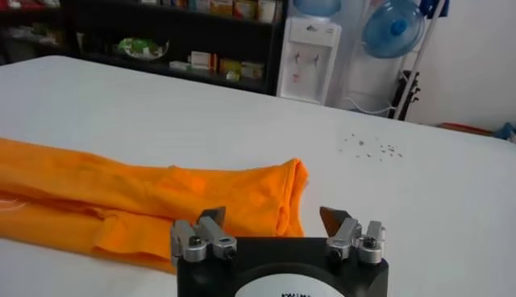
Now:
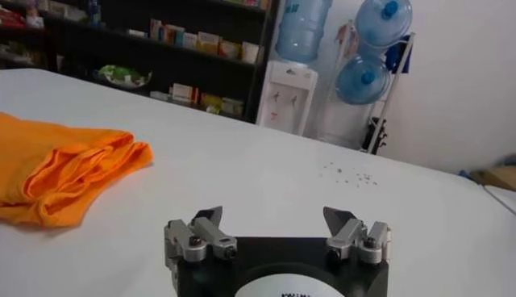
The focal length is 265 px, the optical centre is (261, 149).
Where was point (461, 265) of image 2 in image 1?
[490, 246]
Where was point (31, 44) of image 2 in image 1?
[52, 24]
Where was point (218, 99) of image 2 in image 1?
[238, 64]
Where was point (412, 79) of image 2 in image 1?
[451, 23]
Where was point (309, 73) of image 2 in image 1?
[331, 28]
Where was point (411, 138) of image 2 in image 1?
[448, 90]
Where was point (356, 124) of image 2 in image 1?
[385, 80]
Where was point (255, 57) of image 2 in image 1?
[272, 15]
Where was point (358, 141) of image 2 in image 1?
[387, 98]
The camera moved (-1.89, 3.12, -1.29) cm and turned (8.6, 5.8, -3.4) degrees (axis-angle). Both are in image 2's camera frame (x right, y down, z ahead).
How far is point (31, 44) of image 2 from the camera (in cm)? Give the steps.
Match in image 1: (52, 24)
Lens distortion: small
With the camera's turn undone = (52, 24) rotated by (-8.6, -5.8, 3.4) degrees = (27, 48)
Disparity in x = 27 - 31 = -4 px, too small to triangulate
Estimated depth ≈ 208.4 cm
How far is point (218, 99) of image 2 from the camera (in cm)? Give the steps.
Match in image 1: (238, 64)
Lens distortion: small
With the camera's turn undone = (238, 64) rotated by (-8.6, -5.8, 3.4) degrees = (216, 103)
Disparity in y = 103 - 99 = 4 px, too small to triangulate
Estimated depth ≈ 191.0 cm
